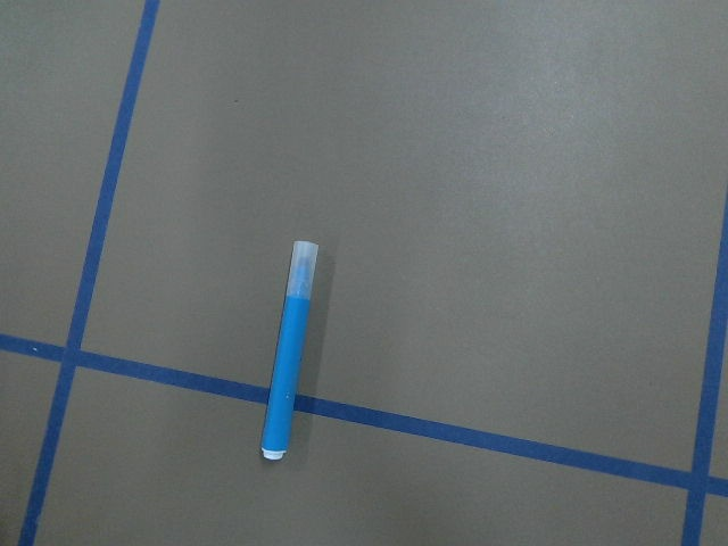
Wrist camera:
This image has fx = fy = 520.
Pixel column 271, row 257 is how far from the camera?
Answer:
34.1 cm
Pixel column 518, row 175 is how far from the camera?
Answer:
33.7 cm
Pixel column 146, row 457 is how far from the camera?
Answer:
33.0 cm
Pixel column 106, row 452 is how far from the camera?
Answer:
33.2 cm
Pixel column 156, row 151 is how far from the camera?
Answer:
35.4 cm
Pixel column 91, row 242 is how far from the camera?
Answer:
34.9 cm
